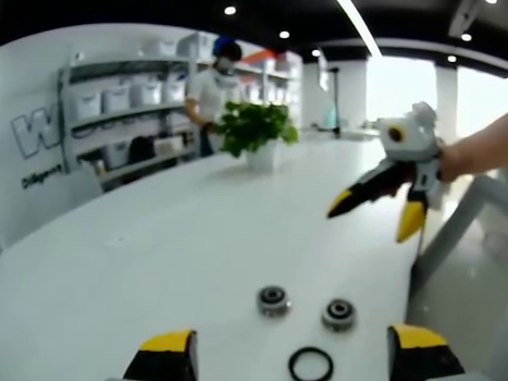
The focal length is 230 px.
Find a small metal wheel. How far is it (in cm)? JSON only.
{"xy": [272, 298], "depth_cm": 27.4}
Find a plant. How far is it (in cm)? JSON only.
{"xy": [248, 125], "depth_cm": 81.3}
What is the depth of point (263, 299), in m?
0.27
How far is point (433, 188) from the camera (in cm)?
23.8
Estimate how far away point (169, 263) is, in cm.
37.2
